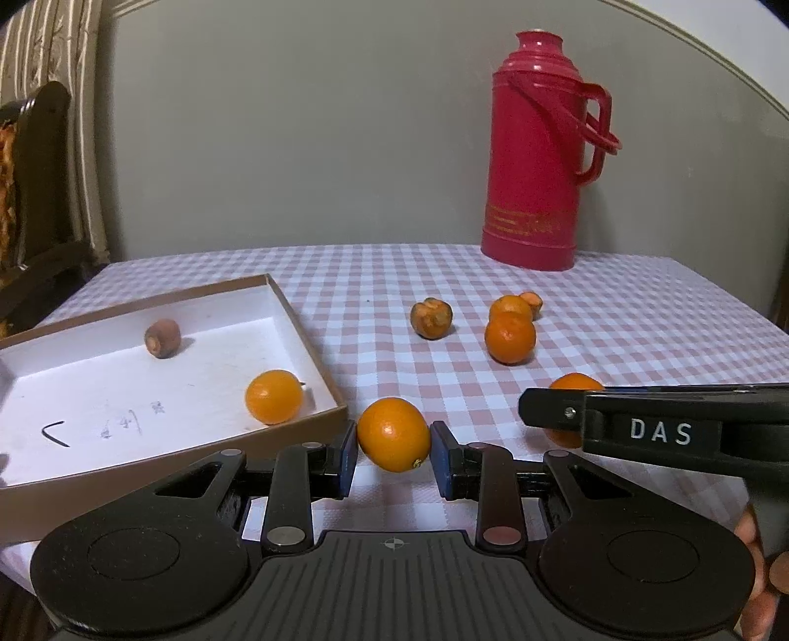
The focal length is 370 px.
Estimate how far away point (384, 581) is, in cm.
5.0
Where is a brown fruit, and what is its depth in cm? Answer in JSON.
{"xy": [431, 317], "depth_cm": 30.6}
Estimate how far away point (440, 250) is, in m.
0.552
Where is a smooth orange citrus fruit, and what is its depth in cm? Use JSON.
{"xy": [511, 335], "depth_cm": 26.9}
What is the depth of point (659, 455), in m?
0.092
